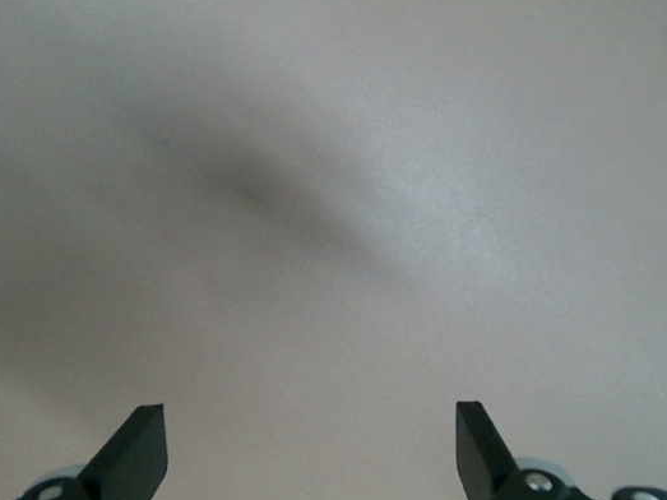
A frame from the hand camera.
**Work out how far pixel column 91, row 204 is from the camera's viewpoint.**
The camera is 35.3 cm from pixel column 91, row 204.

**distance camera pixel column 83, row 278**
Roughly 36.3 cm.

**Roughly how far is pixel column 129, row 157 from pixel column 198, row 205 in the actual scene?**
It comes to 5.9 cm.

